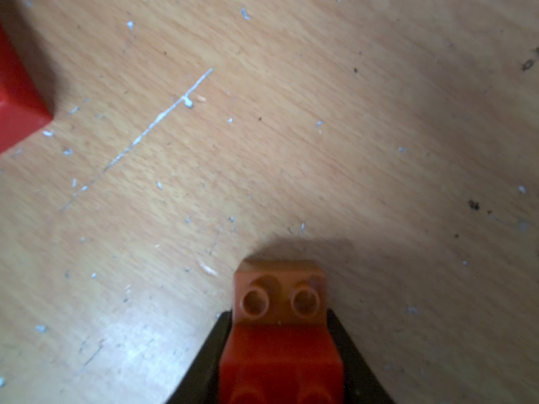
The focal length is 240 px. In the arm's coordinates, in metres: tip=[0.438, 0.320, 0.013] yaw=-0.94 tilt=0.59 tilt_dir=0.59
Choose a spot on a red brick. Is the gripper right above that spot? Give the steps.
Red brick: at (280, 361)
Going straight down, the gripper lands at: (272, 323)
Offset right in the picture ≈ 0.001 m
Offset up in the picture ≈ 0.003 m
Picture right, in the arm's axes = (cos(yaw), sin(yaw)) = (cos(-0.94), sin(-0.94)) = (0.590, -0.808)
Picture up, in the arm's axes = (-sin(yaw), cos(yaw)) = (0.808, 0.590)
Move = offset right · picture right + offset up · picture up = 0.001 · (0.590, -0.808) + 0.003 · (0.808, 0.590) = (0.003, 0.001) m
New position = tip + move = (0.438, 0.320) + (0.003, 0.001) = (0.441, 0.321) m
Length of the move = √(0.003² + 0.001²) = 0.003 m
Lined up (within 0.02 m)? 0.003 < 0.02, so yes
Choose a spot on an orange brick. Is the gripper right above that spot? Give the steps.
Orange brick: at (279, 293)
Going straight down, the gripper lands at: (272, 323)
Offset right in the picture ≈ 0.002 m
Offset up in the picture ≈ 0.015 m
Picture right, in the arm's axes = (cos(yaw), sin(yaw)) = (cos(-0.94), sin(-0.94)) = (0.590, -0.808)
Picture up, in the arm's axes = (-sin(yaw), cos(yaw)) = (0.808, 0.590)
Move = offset right · picture right + offset up · picture up = 0.002 · (0.590, -0.808) + 0.015 · (0.808, 0.590) = (0.013, 0.007) m
New position = tip + move = (0.438, 0.320) + (0.013, 0.007) = (0.451, 0.327) m
Length of the move = √(0.013² + 0.007²) = 0.015 m
Lined up (within 0.02 m)? 0.015 < 0.02, so yes
